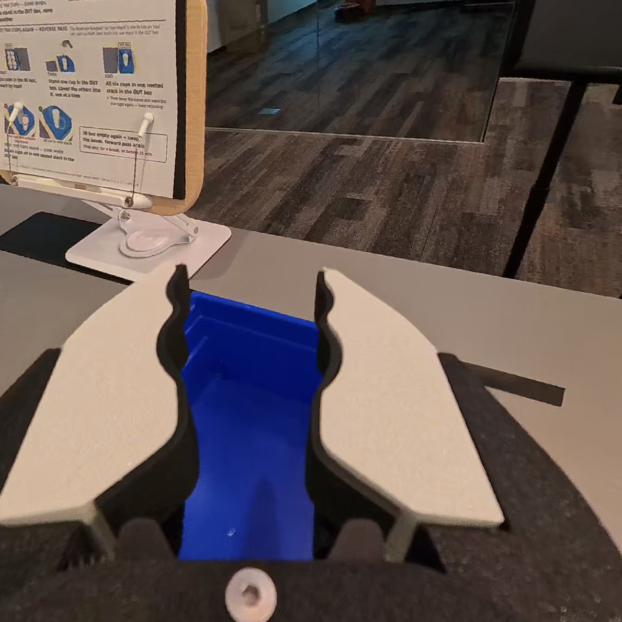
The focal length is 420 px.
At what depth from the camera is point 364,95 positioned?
11.309 feet

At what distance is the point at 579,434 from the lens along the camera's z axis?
0.397 meters

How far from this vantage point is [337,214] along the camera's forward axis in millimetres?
2075

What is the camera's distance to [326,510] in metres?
0.077

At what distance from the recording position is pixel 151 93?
15.99 inches

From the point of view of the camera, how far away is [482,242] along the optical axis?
6.094 feet

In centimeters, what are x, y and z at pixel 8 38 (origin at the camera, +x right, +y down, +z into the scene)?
(-35.5, -31.7, 43.8)

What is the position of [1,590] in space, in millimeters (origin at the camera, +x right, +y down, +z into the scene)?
(-39, 34, 48)

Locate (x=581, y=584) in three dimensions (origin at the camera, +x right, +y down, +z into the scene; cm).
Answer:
(3.4, 3.5, 6.0)

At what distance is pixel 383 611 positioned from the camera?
5.0 cm

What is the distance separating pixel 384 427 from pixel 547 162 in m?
1.010

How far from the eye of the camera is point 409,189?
223.5 cm

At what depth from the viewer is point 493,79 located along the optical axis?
3515 mm
